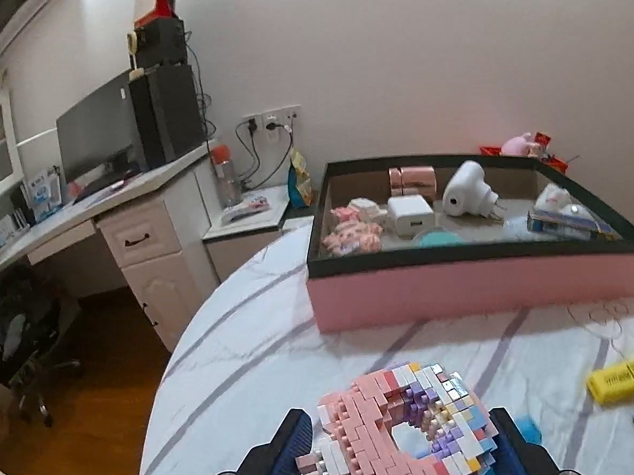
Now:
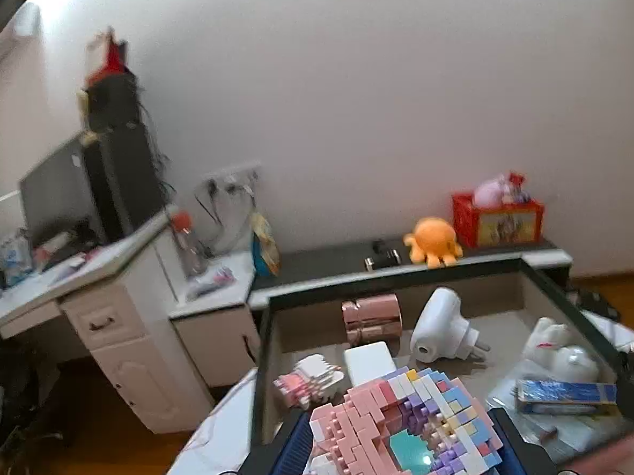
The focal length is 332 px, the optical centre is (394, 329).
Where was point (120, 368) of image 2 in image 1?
[149, 286]
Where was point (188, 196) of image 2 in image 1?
[227, 133]
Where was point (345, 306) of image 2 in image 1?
[391, 171]
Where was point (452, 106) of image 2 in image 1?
[485, 66]
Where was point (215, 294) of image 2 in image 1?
[249, 218]
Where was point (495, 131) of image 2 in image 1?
[524, 92]
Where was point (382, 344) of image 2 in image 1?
[420, 197]
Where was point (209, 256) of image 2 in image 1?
[244, 189]
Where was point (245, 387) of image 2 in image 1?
[298, 231]
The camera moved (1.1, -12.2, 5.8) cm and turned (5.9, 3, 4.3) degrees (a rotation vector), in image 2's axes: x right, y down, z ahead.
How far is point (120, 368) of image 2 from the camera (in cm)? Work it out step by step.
In image 1: (149, 286)
Lens distortion: too large to triangulate
Depth by eye ≈ 82.0 cm
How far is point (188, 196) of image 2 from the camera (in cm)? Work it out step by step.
In image 1: (227, 133)
Lens distortion: too large to triangulate
Depth by eye ≈ 103.3 cm
